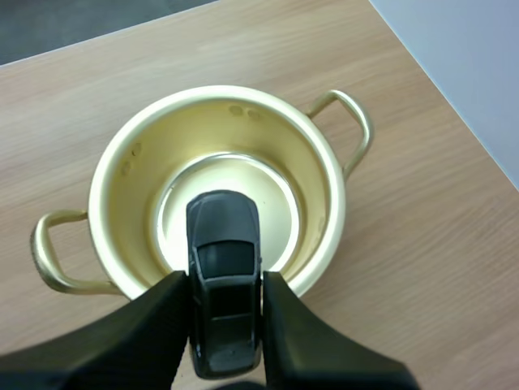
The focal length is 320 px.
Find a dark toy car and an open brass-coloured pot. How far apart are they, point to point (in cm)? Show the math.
Dark toy car: pixel (225, 284), depth ≈ 10.4 cm
Open brass-coloured pot: pixel (219, 106), depth ≈ 23.2 cm
Gap in the image plane ≈ 9.8 cm
Depth gap = 23.2 - 10.4 = 12.8 cm
Total distance = √(gap in the image plane² + depth gap²) = √(9.8² + 12.8²) = 16.1 cm
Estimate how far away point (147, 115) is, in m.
0.22
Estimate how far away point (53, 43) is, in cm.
124.5
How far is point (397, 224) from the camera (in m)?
0.27
